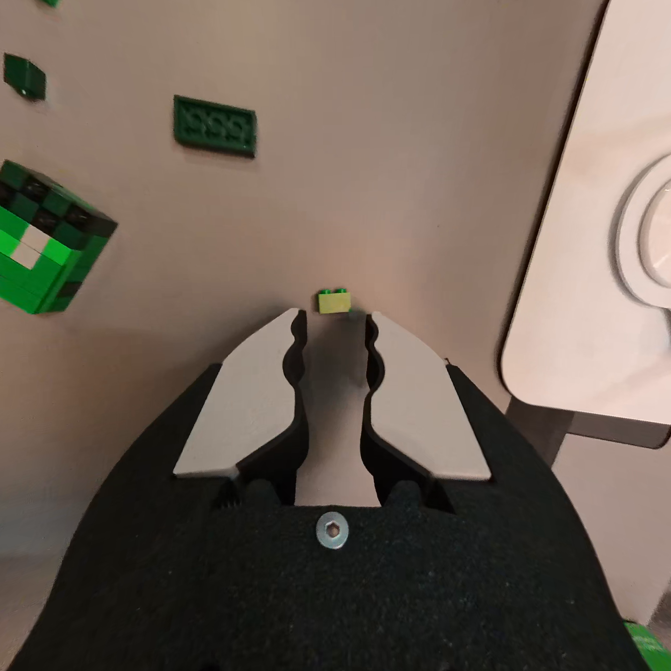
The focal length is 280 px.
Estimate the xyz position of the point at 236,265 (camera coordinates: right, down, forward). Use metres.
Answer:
(-0.048, -0.034, 0.137)

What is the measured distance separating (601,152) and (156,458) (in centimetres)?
23.2

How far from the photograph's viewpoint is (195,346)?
0.141 meters

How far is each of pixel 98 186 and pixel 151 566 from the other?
0.486ft

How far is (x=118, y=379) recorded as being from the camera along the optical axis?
13.9cm

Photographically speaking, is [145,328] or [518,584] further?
[145,328]

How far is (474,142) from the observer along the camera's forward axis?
14.1 centimetres

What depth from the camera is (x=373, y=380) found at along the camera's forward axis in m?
0.106

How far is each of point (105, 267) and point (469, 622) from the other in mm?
169

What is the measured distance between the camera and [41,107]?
0.377 ft

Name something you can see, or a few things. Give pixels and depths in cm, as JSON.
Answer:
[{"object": "dark green plate", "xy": [215, 126], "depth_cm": 12.0}, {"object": "small yellow-green brick", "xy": [334, 300], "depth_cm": 13.9}, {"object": "stand", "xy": [588, 225], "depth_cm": 15.3}]

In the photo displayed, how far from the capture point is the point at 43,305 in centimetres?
11.7

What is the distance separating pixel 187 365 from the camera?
0.143 metres

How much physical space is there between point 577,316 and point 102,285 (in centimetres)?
25.0

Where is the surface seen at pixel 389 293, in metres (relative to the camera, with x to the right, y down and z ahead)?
(0.029, -0.022, 0.150)

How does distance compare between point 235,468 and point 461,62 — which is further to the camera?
point 461,62

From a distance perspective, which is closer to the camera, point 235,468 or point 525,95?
point 235,468

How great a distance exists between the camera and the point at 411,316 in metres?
0.154
